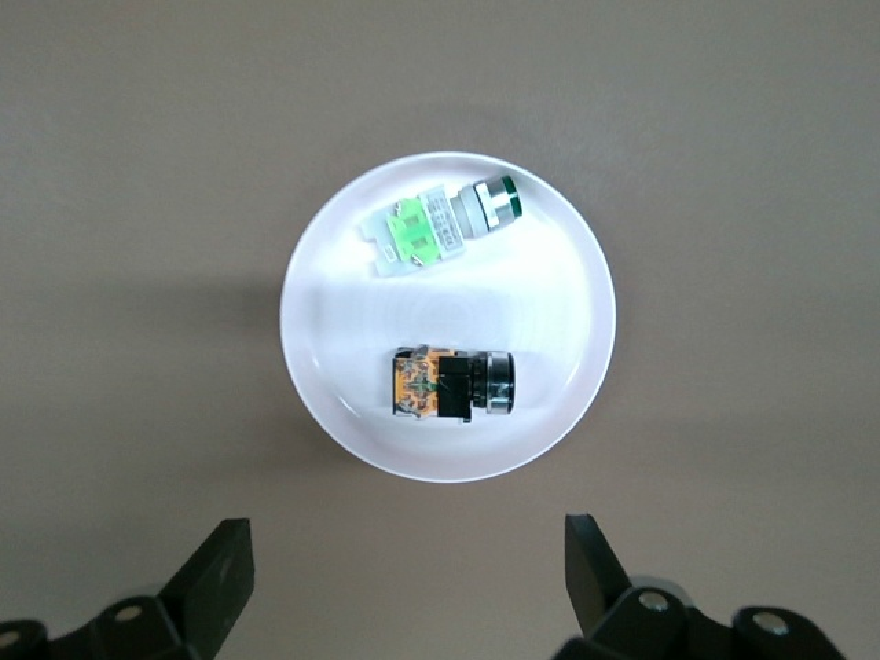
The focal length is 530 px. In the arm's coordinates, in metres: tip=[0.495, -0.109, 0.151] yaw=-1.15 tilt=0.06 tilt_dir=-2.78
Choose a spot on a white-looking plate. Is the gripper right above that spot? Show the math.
White-looking plate: at (530, 292)
Going straight down, the gripper lands at: (421, 401)
Gap right in the image: about 0.062 m
Gap up in the image: about 0.057 m
Image right, in the arm's axes = (cos(yaw), sin(yaw)) = (cos(-1.15), sin(-1.15)) = (0.408, -0.913)
Image up, in the arm's axes = (-sin(yaw), cos(yaw)) = (0.913, 0.408)
Move = gap right * image right + gap up * image up = 0.062 * (0.408, -0.913) + 0.057 * (0.913, 0.408) = (0.077, -0.033) m
Goal = tip + move = (0.495, -0.109) + (0.077, -0.033) = (0.572, -0.142) m
Distance to move = sqrt(0.077^2 + (-0.033)^2) = 0.084 m
Lined up (within 0.02 m)? 0.084 >= 0.02, so no
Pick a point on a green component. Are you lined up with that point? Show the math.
Green component: at (410, 226)
Going straight down, the gripper lands at: (421, 401)
Gap right in the image: about -0.004 m
Gap up in the image: about 0.094 m
Image right, in the arm's axes = (cos(yaw), sin(yaw)) = (cos(-1.15), sin(-1.15)) = (0.408, -0.913)
Image up, in the arm's axes = (-sin(yaw), cos(yaw)) = (0.913, 0.408)
Move = gap right * image right + gap up * image up = -0.004 * (0.408, -0.913) + 0.094 * (0.913, 0.408) = (0.084, 0.042) m
Goal = tip + move = (0.495, -0.109) + (0.084, 0.042) = (0.579, -0.067) m
Distance to move = sqrt(0.084^2 + 0.042^2) = 0.094 m
Lined up (within 0.02 m)? 0.094 >= 0.02, so no
